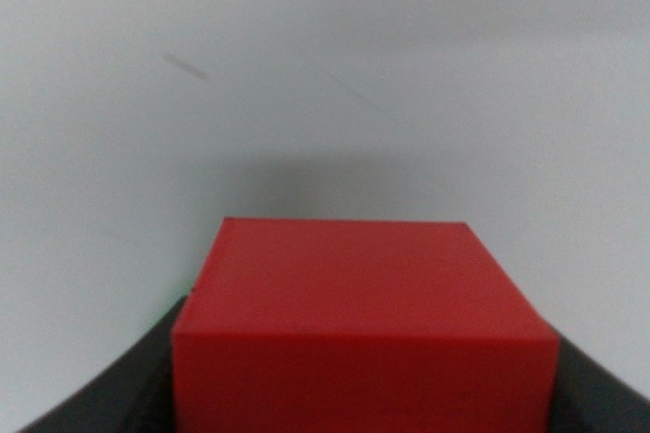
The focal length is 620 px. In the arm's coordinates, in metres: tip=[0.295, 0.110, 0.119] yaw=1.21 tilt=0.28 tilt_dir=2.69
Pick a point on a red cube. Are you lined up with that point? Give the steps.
Red cube: pixel (363, 323)
Where the gripper would land: (339, 356)
Gap right in the image ≈ 0.001 m
Gap up in the image ≈ 0.017 m
Image right, in the arm's axes = (cos(yaw), sin(yaw)) = (cos(1.21), sin(1.21)) = (0.353, 0.936)
Image up, in the arm's axes = (-sin(yaw), cos(yaw)) = (-0.936, 0.353)
Move = gap right × image right + gap up × image up = 0.001 × (0.353, 0.936) + 0.017 × (-0.936, 0.353) = (-0.016, 0.007) m
Target = tip + move = (0.295, 0.110) + (-0.016, 0.007) = (0.279, 0.117) m
Length of the move = √((-0.016)² + 0.007²) = 0.017 m
Lined up (within 0.02 m)? 0.017 < 0.02, so yes
